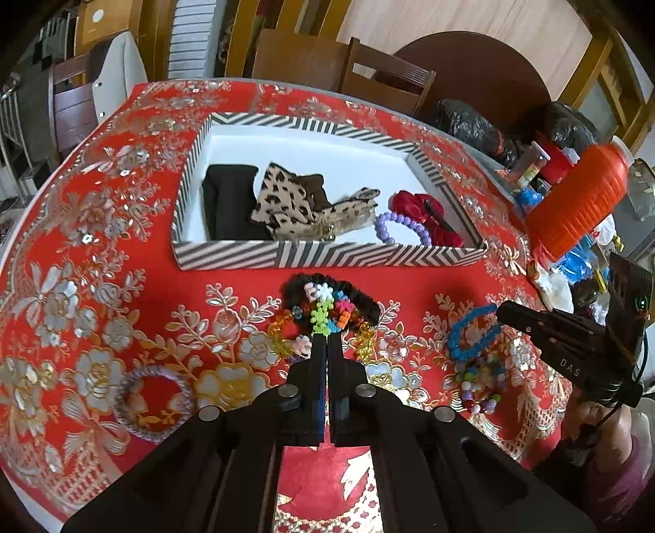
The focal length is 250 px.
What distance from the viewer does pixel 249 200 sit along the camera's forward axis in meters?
0.192

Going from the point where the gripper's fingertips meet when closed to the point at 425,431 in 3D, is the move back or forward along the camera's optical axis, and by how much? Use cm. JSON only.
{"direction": "back", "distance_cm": 6.9}

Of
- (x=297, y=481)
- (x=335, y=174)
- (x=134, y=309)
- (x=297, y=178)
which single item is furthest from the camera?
(x=335, y=174)

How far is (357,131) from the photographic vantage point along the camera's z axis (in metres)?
0.333

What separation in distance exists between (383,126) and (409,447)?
57.1 centimetres

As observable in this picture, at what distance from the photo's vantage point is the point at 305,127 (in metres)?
0.311

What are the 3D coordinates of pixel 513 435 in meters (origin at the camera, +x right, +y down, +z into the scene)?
(0.203, 0.175, 0.177)

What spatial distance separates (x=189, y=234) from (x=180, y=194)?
0.038 m

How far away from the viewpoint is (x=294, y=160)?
0.959 ft

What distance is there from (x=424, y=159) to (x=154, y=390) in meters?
0.443

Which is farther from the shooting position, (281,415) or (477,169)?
(477,169)

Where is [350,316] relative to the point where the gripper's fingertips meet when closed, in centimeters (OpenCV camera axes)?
(1.6, -0.5, 5.0)

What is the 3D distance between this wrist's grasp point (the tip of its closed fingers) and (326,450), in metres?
0.084

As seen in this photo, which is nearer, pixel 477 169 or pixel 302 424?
pixel 302 424

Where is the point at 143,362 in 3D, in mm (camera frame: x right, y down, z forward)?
(-128, 61, 133)

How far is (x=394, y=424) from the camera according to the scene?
62 mm

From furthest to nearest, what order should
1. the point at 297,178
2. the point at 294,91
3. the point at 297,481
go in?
the point at 294,91
the point at 297,178
the point at 297,481

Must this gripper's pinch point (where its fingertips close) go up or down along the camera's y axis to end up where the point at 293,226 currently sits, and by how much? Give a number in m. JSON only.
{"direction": "up", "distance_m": 0.072}

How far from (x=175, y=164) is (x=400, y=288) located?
29.2cm

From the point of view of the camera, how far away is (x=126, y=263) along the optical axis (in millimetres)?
164

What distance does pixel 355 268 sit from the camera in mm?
231

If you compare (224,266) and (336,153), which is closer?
(224,266)

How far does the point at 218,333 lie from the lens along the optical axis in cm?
16.4

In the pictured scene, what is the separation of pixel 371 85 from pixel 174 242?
984 mm

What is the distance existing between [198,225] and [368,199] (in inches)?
6.52

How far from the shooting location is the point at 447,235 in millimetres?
278

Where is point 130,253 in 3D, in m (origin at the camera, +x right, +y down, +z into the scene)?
(-0.172, -0.019, 0.169)
